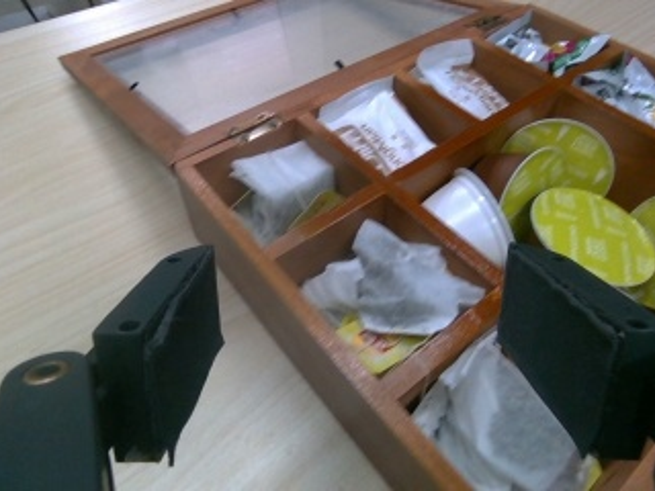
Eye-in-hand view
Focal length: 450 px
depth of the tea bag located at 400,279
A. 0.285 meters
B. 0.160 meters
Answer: B. 0.160 meters
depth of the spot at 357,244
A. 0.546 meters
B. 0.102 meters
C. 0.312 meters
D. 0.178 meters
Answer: D. 0.178 meters
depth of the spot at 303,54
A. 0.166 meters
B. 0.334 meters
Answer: B. 0.334 meters
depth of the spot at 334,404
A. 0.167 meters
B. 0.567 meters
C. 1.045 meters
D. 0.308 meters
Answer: A. 0.167 meters
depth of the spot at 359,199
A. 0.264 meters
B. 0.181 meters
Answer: B. 0.181 meters
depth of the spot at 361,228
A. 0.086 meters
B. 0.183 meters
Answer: B. 0.183 meters
